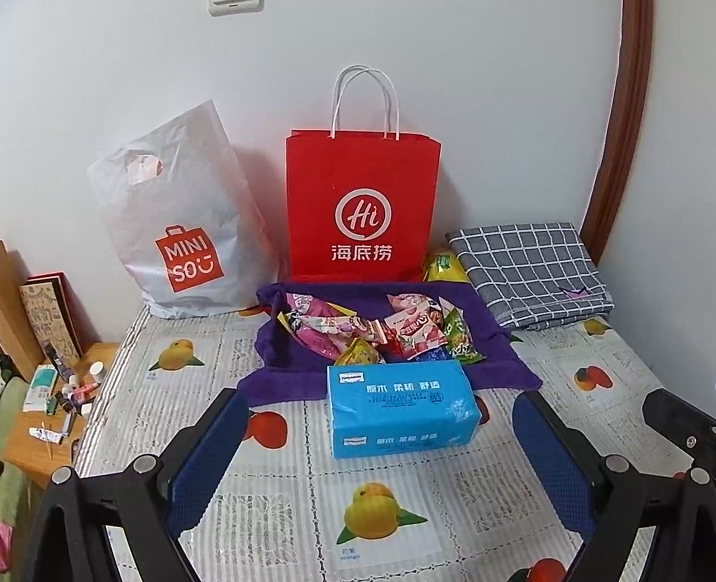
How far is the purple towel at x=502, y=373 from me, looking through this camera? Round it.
0.41 m
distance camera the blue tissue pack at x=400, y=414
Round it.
0.31 m
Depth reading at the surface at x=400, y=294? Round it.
0.57 m
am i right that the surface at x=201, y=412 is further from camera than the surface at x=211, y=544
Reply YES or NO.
YES
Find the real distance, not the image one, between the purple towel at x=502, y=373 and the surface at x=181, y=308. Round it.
0.50 m
